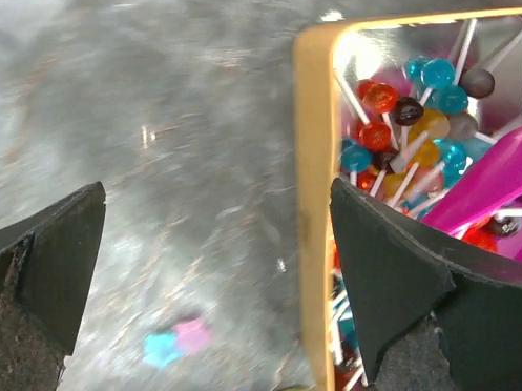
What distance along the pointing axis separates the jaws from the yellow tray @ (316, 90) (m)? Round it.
approx. 0.05 m
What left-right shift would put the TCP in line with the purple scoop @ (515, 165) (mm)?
right: 105 mm
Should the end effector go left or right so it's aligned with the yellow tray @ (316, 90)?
right
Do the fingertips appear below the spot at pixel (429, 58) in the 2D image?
yes
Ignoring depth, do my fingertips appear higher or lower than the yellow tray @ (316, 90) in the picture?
lower
